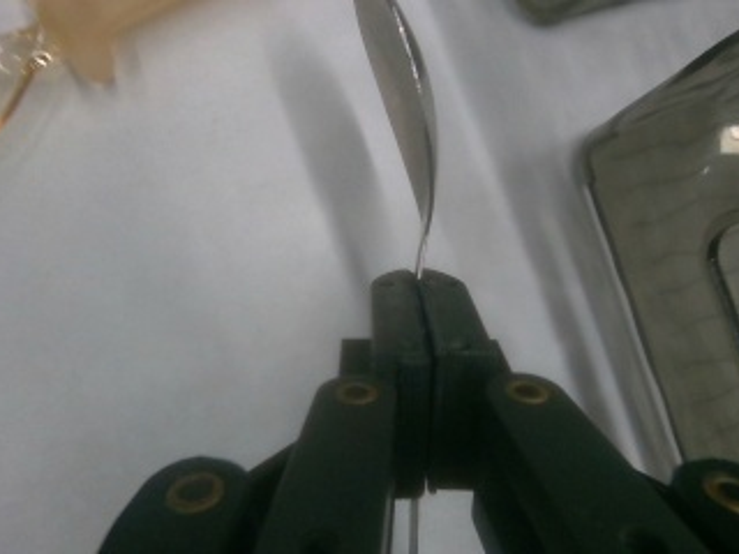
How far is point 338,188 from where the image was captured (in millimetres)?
128

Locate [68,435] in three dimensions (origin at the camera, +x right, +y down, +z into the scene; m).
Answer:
(-0.068, 0.035, 0.112)

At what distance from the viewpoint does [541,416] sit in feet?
0.21

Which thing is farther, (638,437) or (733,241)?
(638,437)

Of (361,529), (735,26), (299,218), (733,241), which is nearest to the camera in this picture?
(361,529)

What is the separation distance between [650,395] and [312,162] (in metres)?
0.11

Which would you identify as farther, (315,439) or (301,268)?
(301,268)

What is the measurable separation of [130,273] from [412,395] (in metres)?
0.08

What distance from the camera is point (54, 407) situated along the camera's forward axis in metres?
0.11

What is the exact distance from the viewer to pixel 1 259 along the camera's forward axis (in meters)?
0.11

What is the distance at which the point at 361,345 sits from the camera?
8.7cm

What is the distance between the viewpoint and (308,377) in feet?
0.40

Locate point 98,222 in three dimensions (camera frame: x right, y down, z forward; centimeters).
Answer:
(-6.4, -1.3, 11.7)

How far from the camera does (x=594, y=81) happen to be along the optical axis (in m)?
0.14

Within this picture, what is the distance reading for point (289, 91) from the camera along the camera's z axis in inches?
5.08

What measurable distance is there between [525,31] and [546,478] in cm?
13.0

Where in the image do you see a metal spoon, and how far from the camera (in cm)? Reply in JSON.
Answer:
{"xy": [400, 93], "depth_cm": 9.3}

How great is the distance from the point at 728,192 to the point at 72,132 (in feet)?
0.47
